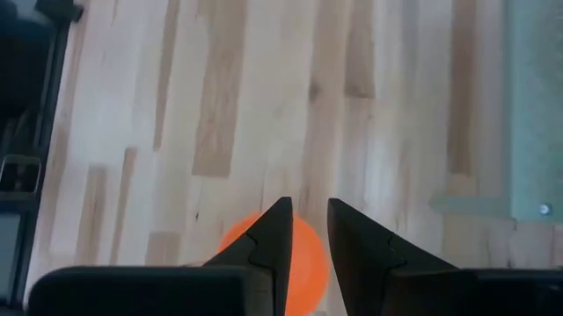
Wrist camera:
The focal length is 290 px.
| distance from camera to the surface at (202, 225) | 34.6 cm |
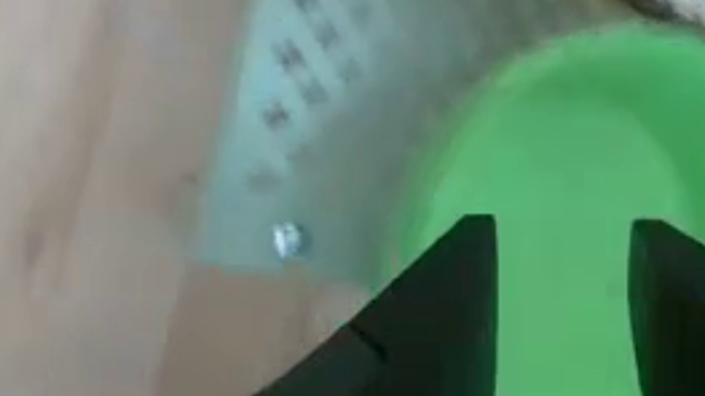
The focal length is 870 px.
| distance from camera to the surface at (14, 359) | 34.4 cm |
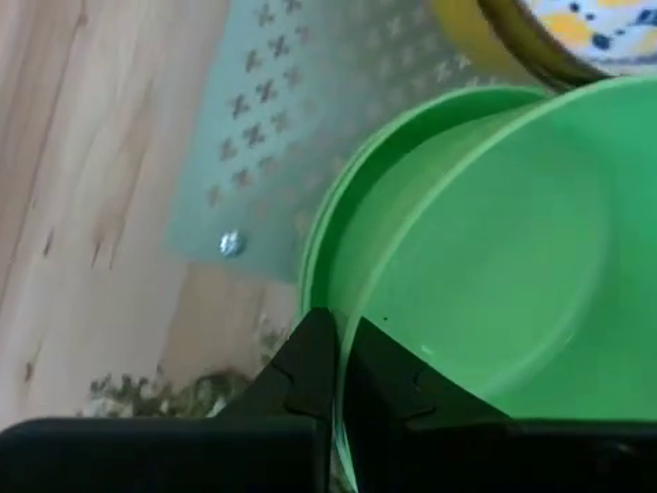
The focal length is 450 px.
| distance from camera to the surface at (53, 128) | 24.7 cm |
